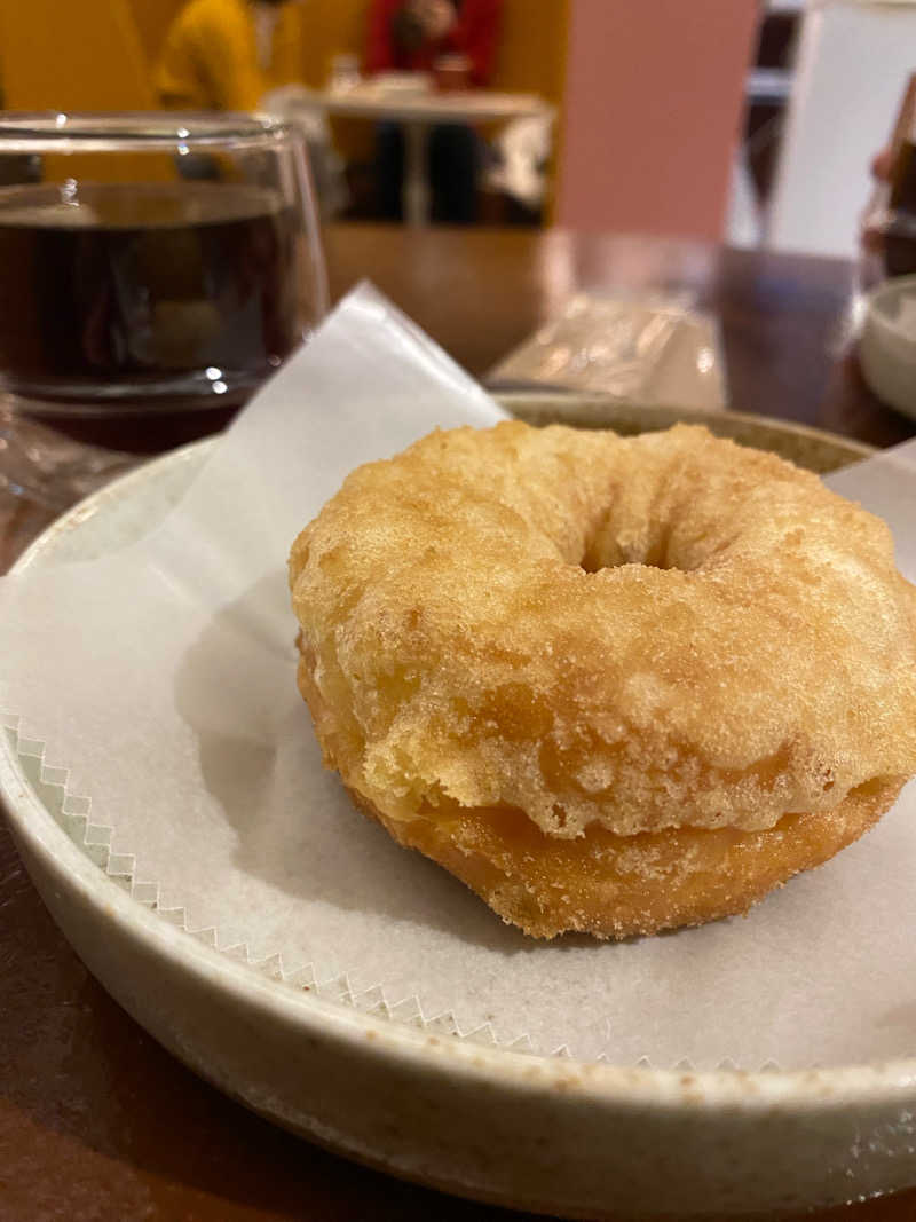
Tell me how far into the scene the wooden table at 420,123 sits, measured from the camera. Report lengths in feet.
11.3

